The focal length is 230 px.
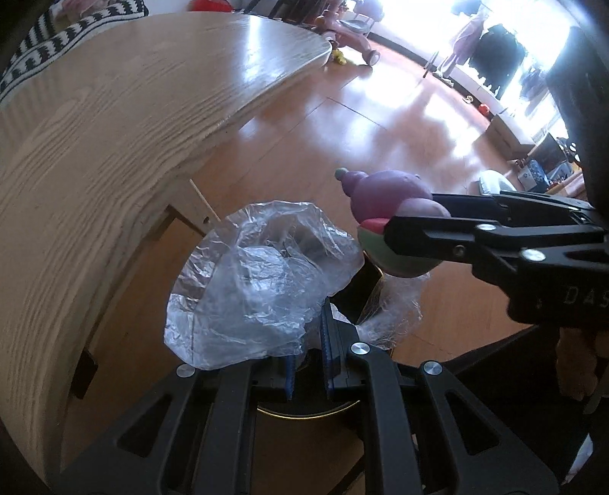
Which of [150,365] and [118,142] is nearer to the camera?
[118,142]

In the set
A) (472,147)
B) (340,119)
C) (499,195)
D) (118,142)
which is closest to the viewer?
(118,142)

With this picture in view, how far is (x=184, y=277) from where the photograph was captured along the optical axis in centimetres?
8.3

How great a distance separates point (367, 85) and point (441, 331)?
1.403m

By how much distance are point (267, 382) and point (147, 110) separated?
140 mm

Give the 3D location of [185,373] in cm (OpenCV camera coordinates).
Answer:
(-4.1, 4.4, 6.4)

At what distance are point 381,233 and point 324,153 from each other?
2.393 ft

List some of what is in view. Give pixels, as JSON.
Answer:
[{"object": "crumpled clear plastic bag", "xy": [259, 282]}]

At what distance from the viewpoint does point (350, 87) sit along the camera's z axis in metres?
1.089

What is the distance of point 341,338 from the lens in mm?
86

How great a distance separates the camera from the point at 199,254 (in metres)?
0.086

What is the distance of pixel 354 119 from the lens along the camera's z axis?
0.930 metres

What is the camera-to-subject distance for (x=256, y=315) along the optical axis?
78 mm

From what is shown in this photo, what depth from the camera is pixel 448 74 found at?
6.209 ft

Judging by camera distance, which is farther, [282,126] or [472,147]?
[472,147]

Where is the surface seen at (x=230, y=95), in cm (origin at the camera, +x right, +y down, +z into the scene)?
(-4.2, -8.5, 10.7)

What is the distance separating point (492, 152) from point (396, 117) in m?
1.273

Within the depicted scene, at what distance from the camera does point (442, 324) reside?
0.631 metres
